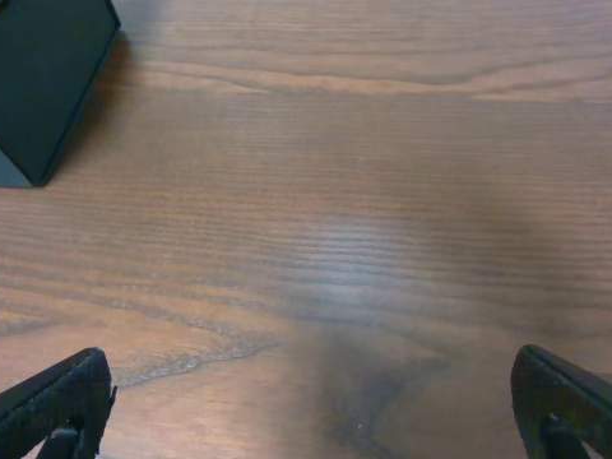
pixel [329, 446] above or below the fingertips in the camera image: below
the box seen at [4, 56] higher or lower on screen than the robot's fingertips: higher
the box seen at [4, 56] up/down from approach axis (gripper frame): up by 2.5in
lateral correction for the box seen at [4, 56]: left
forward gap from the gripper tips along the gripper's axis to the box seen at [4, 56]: 6.7in
